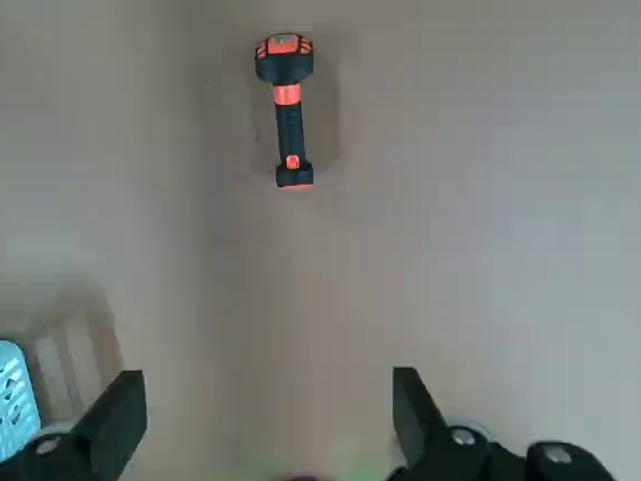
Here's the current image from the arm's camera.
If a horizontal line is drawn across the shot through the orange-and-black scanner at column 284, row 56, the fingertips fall below it.
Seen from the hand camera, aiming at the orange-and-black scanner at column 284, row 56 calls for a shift up.
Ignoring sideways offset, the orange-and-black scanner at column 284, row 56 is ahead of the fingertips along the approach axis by 362 mm.
